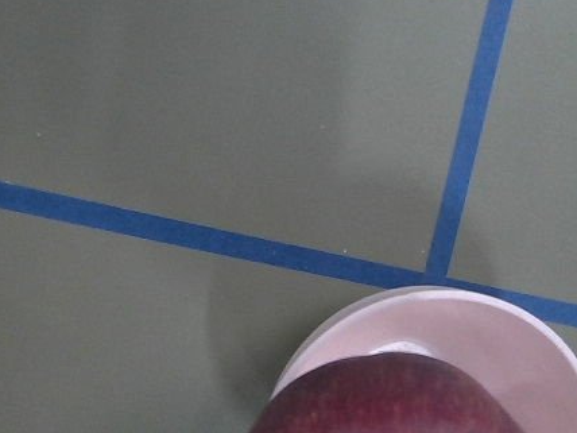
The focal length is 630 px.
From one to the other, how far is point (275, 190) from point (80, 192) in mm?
74

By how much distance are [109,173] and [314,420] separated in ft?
0.46

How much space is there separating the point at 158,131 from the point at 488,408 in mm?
157

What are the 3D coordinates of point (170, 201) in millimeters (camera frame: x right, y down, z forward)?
(-46, -6, 248)

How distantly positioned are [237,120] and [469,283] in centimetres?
11.7

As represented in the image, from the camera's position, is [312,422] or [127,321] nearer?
[312,422]

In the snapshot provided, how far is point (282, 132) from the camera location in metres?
0.25

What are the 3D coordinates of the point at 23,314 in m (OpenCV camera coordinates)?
(-0.102, 0.038, 0.251)

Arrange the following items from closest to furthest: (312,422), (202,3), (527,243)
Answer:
(312,422) < (202,3) < (527,243)

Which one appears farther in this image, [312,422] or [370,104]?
[370,104]

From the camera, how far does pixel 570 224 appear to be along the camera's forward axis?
259mm

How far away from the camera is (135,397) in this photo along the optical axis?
0.846 feet

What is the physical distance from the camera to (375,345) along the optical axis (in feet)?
0.79

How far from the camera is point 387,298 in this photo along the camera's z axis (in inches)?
8.25

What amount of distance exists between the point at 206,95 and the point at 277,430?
138 mm

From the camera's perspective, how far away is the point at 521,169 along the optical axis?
254mm

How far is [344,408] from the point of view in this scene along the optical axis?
14.5 centimetres

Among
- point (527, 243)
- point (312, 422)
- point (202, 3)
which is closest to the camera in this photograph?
point (312, 422)

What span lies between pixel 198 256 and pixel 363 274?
0.218ft

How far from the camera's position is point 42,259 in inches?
9.78

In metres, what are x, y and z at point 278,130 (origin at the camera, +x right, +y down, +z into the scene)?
(-0.004, -0.034, 0.246)

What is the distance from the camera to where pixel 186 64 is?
0.24m
